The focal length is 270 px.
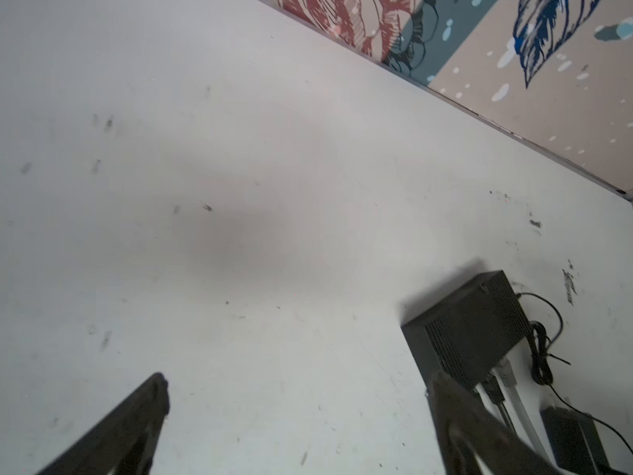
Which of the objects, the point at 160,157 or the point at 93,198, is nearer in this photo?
the point at 93,198

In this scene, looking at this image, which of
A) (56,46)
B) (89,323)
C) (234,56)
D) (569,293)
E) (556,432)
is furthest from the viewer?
(569,293)

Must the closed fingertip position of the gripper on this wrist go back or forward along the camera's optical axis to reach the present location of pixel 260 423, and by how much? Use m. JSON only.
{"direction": "forward", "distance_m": 0.097}

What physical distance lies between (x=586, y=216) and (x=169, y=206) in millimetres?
648

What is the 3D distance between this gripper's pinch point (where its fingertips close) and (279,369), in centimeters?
12.3

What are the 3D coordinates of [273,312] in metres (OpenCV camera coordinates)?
(-0.036, 0.057, 0.217)

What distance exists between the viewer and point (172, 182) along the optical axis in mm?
209

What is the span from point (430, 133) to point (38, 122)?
0.413 m

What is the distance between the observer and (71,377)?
0.501 ft

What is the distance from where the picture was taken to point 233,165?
237 mm

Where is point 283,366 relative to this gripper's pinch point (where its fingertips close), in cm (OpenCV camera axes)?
(-1.8, 4.5, 11.4)

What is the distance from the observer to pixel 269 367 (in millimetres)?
204

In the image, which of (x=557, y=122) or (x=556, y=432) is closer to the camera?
(x=556, y=432)

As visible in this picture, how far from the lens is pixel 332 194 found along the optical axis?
276 mm

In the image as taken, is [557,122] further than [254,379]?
Yes

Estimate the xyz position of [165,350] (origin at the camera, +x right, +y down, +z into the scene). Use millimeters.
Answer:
(-105, 72, 177)

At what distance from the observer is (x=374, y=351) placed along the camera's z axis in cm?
24.7

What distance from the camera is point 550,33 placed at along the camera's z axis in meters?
0.373

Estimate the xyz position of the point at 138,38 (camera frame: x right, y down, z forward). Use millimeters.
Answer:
(-164, -171, 230)

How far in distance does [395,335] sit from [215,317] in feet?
0.546

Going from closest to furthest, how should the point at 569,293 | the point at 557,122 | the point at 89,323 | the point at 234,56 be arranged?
the point at 89,323, the point at 234,56, the point at 569,293, the point at 557,122

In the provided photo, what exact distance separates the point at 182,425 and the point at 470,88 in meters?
0.546

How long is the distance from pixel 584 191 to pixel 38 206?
761mm

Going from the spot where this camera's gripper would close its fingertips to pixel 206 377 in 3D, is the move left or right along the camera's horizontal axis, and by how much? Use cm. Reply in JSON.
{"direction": "left", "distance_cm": 7.0}

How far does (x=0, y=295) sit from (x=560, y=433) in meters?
0.491

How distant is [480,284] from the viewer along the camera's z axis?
0.958ft

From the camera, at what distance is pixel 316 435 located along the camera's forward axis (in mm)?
206
